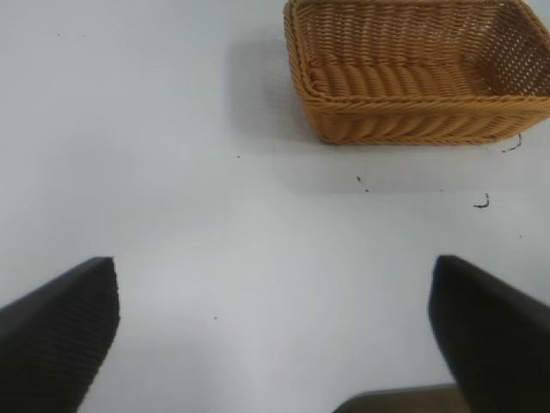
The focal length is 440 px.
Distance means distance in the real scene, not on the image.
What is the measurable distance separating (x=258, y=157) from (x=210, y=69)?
4.96 inches

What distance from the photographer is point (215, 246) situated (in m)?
0.330

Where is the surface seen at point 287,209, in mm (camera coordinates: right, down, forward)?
(6, 11, 353)

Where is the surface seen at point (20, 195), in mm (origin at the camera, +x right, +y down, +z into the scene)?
(-200, 0, 344)

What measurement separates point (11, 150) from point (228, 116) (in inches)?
7.18

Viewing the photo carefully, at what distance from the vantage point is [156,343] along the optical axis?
0.937 ft

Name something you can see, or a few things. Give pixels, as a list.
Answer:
- basket (412,95)

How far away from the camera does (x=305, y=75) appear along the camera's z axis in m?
0.342

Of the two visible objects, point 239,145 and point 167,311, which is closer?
point 167,311

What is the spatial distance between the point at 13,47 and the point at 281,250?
345 mm

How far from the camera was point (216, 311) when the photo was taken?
0.987 feet

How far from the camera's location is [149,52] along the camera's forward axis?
0.457 meters

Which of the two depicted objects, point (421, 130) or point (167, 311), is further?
point (421, 130)

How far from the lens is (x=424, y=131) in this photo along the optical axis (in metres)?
0.374

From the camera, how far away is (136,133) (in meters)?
0.390

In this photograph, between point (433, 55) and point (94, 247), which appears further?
point (433, 55)

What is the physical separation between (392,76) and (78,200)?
311 mm

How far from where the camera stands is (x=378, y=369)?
285 mm
